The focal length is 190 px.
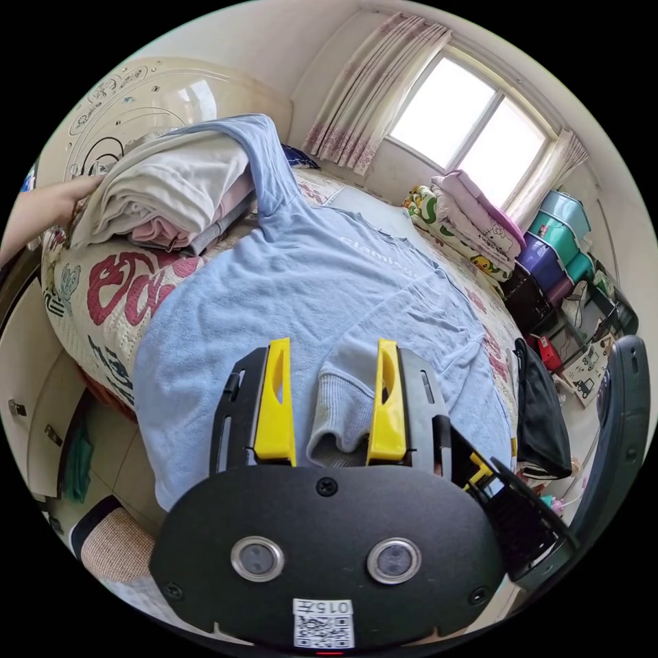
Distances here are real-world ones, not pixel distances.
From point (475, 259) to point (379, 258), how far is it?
1.402 m

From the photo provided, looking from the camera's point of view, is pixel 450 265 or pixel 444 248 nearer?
pixel 450 265

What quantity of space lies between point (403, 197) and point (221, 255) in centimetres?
216.2

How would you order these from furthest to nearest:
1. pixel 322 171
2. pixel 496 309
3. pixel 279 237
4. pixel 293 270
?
1. pixel 322 171
2. pixel 496 309
3. pixel 279 237
4. pixel 293 270

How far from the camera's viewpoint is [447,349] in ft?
1.124

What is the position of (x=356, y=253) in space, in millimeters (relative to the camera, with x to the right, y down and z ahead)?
(65, -179, 436)

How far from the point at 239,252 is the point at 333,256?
0.602 ft

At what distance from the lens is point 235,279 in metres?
0.254

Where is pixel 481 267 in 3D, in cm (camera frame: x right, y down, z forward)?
(130.7, -54.2, 130.6)

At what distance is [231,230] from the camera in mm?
378

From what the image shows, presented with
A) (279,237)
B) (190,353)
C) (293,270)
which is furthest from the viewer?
(279,237)

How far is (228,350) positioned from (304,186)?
3.089 feet

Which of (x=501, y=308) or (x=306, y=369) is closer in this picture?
(x=306, y=369)

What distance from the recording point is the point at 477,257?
1.259m

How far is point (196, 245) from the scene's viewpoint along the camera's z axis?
267mm

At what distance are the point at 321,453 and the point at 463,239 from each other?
5.565 feet

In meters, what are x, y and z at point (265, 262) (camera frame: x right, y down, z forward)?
(-0.106, -0.112, 0.305)

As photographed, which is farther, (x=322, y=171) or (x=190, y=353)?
(x=322, y=171)

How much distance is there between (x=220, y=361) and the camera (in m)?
0.179

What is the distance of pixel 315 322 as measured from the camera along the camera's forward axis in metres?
0.262

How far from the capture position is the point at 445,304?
46.0cm

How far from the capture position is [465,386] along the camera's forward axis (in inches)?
11.89

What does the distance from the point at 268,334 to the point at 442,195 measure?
1.637 metres
